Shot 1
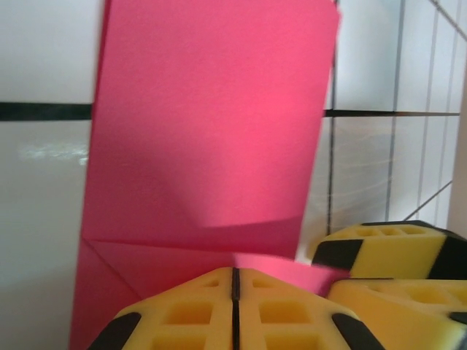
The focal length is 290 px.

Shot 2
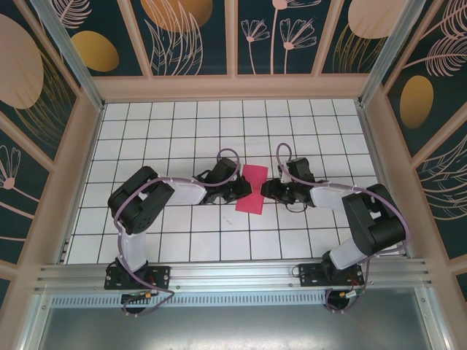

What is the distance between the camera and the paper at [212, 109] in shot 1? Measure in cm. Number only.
9.4

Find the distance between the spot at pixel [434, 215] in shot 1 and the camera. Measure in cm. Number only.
37.4

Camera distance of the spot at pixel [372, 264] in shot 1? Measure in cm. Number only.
14.3

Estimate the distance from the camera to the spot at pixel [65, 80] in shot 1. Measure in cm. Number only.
6.5

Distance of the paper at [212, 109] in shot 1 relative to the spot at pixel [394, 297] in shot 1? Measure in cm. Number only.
8.7

